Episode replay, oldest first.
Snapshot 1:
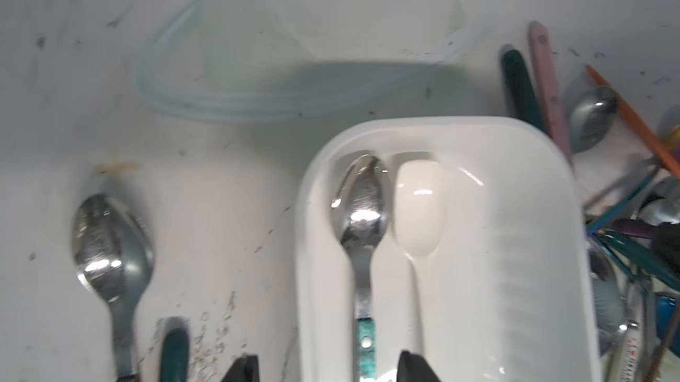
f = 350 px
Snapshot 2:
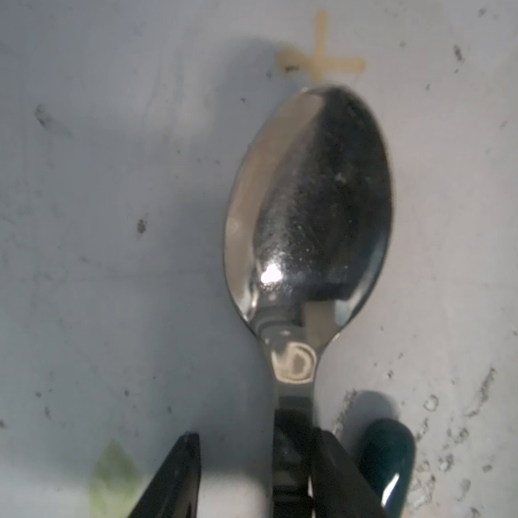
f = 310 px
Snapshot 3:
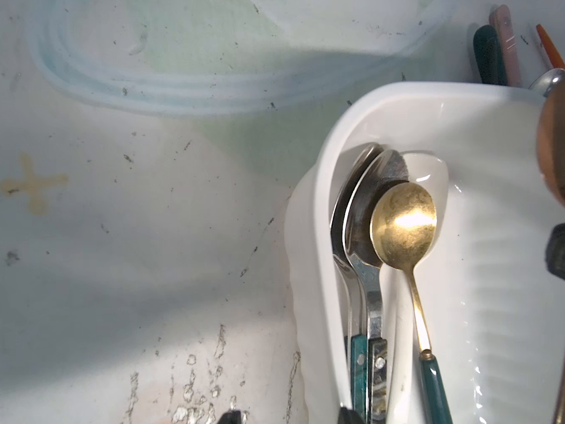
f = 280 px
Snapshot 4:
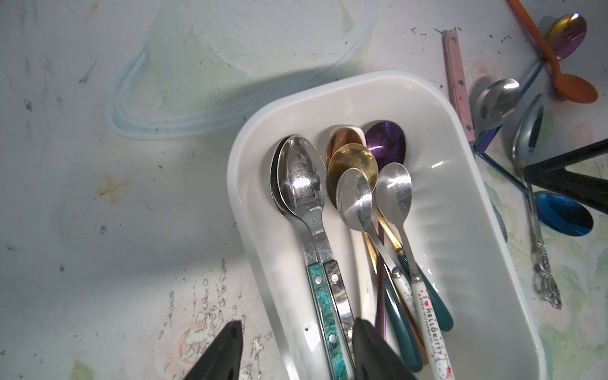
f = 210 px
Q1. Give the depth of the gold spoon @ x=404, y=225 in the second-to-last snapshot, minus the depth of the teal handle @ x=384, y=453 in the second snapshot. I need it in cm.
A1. 6.1

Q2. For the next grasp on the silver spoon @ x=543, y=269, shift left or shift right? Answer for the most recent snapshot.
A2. right

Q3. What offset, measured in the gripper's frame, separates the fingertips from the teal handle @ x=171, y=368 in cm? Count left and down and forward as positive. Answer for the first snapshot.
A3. 9.2, 10.8, 7.0

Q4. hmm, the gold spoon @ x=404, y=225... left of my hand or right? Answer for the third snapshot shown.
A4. right

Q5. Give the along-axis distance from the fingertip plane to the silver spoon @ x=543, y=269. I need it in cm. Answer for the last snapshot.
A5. 11.2

